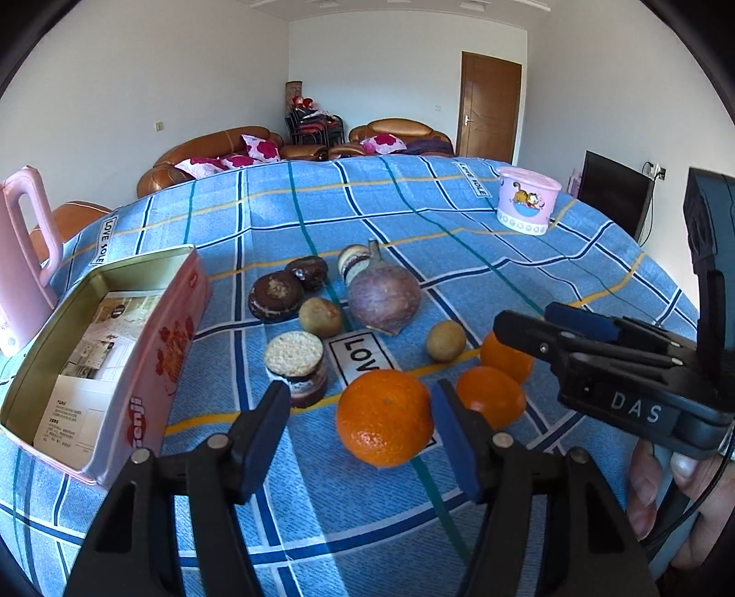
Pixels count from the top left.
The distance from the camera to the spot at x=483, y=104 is 2.891 metres.
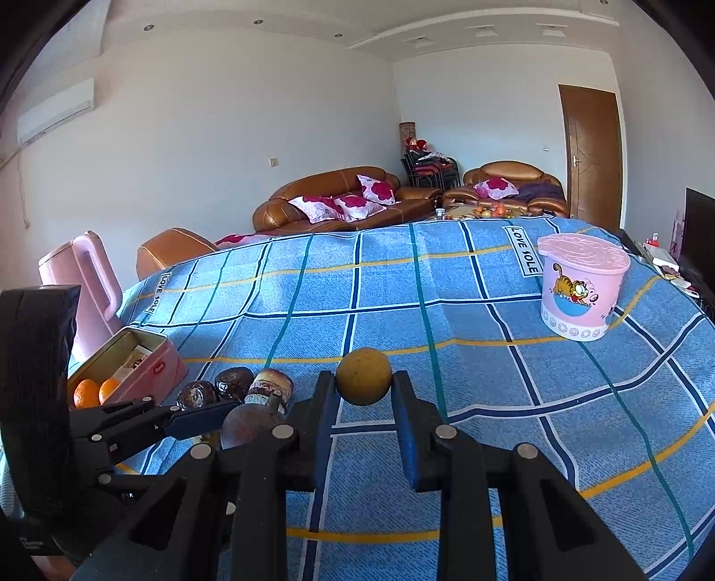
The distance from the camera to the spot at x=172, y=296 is 0.403 metres.
